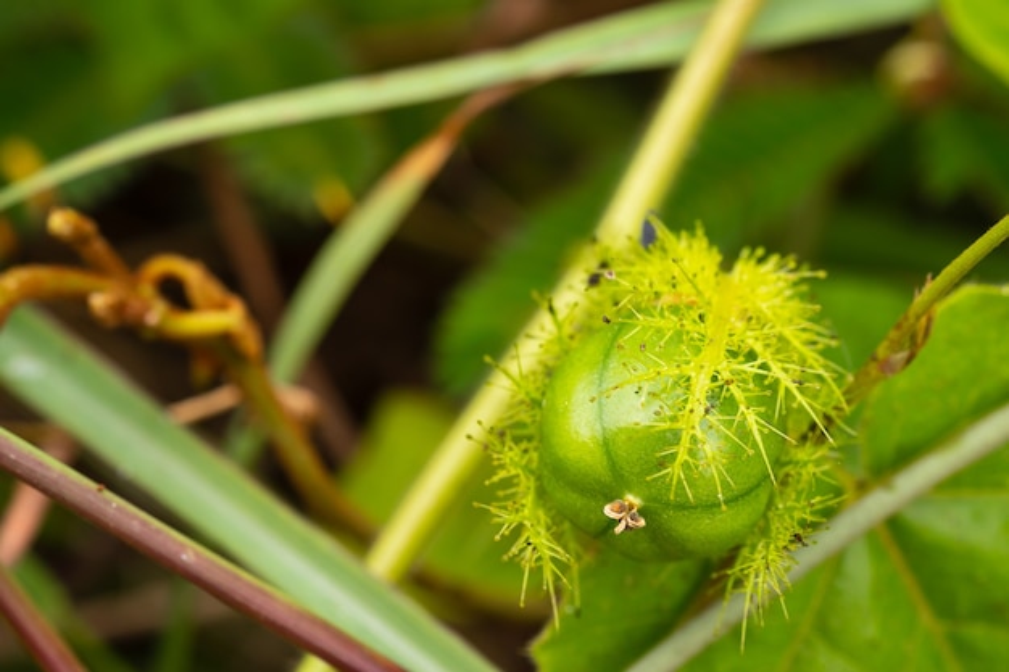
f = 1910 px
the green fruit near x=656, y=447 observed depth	152 millimetres
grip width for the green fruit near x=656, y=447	20 millimetres
